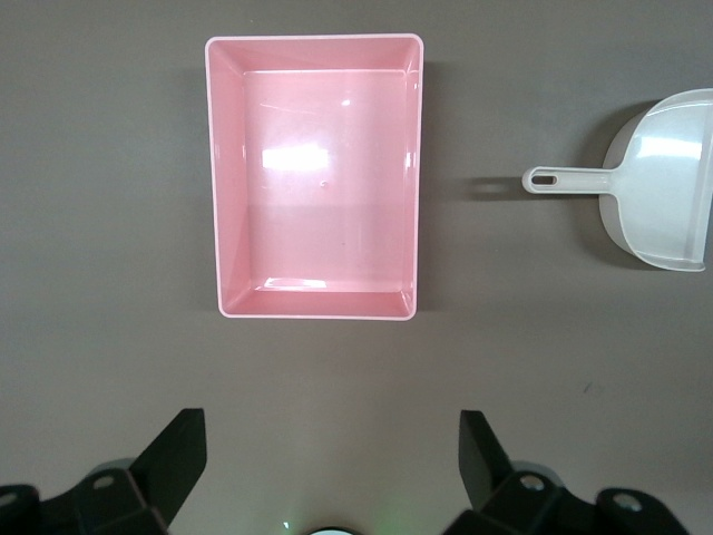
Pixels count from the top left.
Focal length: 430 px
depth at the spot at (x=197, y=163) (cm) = 59.1
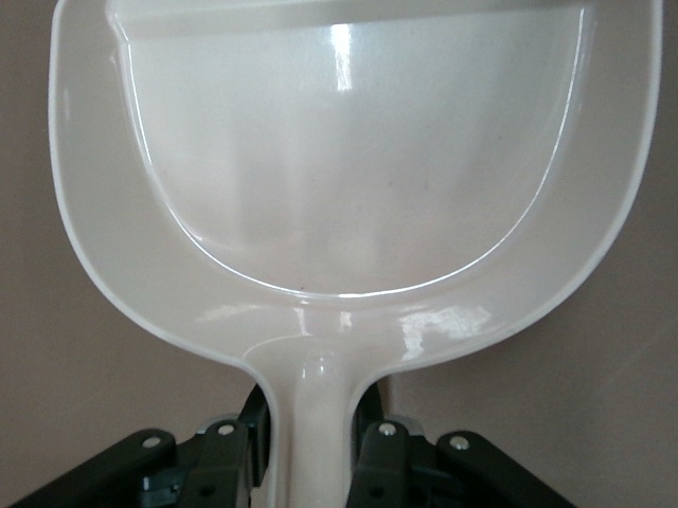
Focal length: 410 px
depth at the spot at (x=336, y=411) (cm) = 13.9
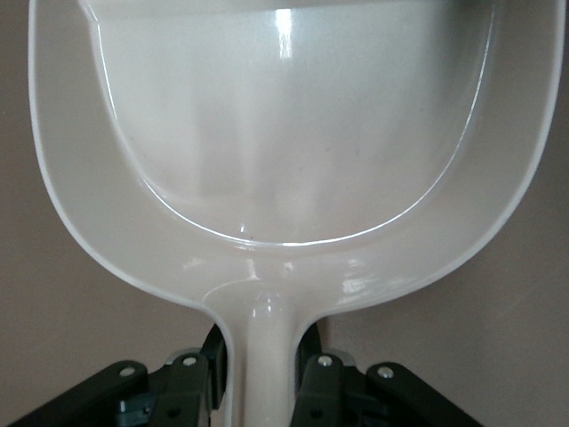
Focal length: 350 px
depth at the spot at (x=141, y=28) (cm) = 19.4
